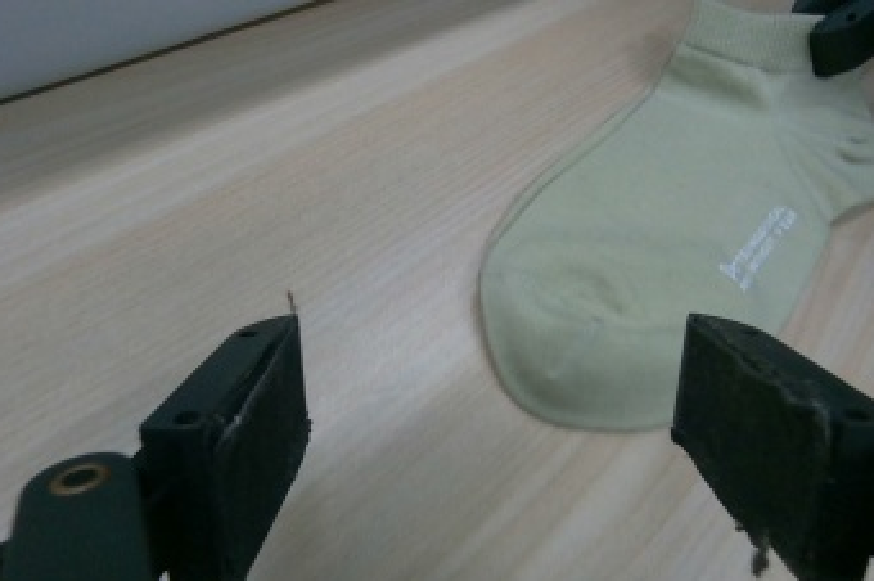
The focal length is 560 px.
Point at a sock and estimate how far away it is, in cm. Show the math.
Pixel: (667, 227)
Endpoints: (590, 140), (785, 319)
Span in pixels = √((785 − 590)² + (319 − 140)²) = 265 px
Physical span ≈ 8.4 cm
Distance = focal length × physical span ÷ span in pixels = 560 × 8.4 ÷ 265 = 17.8 cm
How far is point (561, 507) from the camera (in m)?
0.129
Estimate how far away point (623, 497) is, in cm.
13.3
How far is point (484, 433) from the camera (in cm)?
13.4
